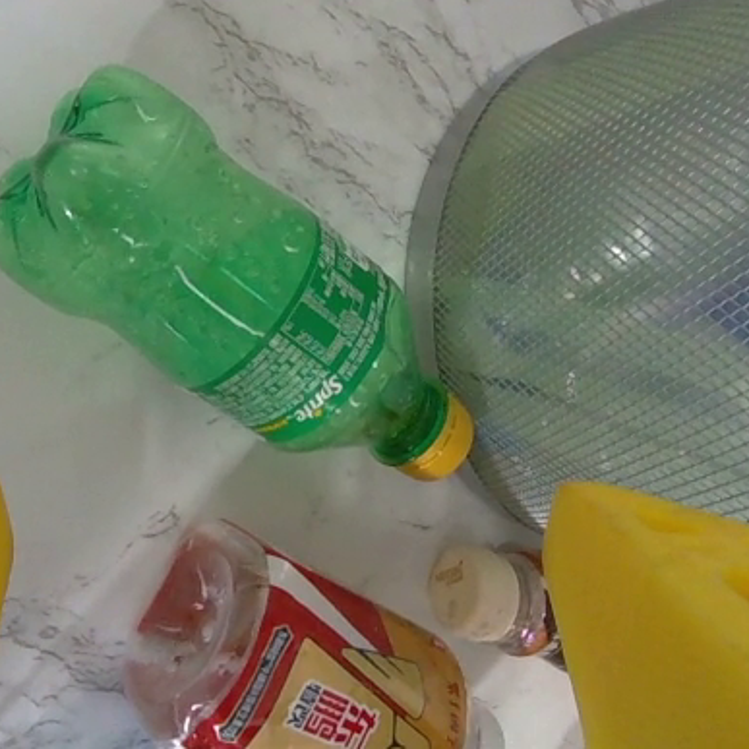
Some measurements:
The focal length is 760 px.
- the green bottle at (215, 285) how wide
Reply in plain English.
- 2.2 inches
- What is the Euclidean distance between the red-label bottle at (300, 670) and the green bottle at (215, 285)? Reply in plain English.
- That's roughly 4.1 inches.
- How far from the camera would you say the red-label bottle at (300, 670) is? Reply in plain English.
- Roughly 7.8 inches from the viewpoint.
